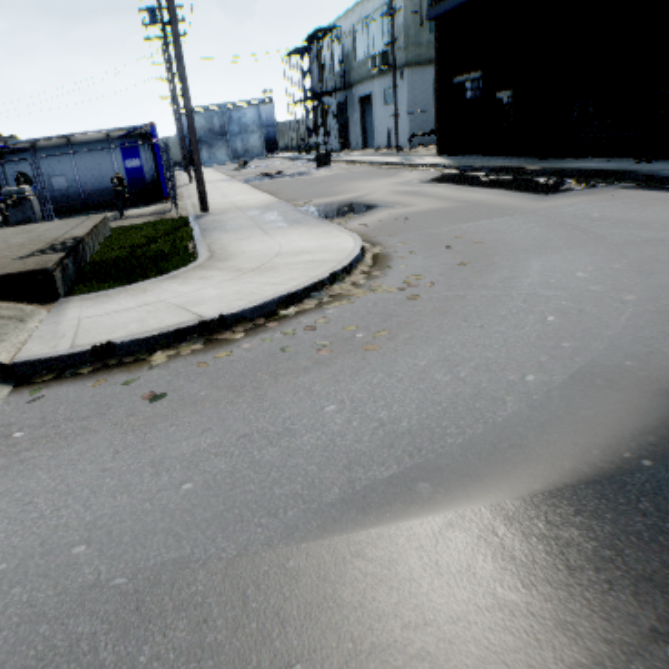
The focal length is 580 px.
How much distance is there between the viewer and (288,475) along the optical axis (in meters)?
3.77

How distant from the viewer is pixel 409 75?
131ft

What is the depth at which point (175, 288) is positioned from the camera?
8615 mm

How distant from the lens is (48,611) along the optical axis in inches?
106

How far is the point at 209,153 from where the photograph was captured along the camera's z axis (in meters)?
70.6

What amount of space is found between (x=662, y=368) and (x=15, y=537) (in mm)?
4926

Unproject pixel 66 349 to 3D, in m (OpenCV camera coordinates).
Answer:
(-2.98, 0.18, 6.23)

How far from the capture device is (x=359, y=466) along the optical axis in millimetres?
3814

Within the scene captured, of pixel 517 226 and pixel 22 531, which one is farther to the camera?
pixel 517 226

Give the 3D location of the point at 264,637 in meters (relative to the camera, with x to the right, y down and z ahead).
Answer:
(-0.32, 1.37, 2.47)

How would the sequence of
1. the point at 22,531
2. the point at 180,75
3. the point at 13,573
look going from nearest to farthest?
the point at 13,573
the point at 22,531
the point at 180,75

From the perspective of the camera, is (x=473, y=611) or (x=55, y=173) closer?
(x=473, y=611)

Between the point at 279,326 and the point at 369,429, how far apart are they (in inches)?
116

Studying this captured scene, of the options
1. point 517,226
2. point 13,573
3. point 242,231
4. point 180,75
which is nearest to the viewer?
point 13,573

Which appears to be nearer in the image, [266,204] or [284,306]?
[284,306]

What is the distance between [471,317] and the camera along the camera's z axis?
6590 mm

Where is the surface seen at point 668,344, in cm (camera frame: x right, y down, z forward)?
(287, 12, 534)

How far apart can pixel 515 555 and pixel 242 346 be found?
412 centimetres

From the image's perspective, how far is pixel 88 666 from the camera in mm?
2365

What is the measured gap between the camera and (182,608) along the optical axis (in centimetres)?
267

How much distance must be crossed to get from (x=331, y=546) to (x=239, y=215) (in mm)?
14452

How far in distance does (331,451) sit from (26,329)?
5.04 meters

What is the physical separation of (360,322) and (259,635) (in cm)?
460
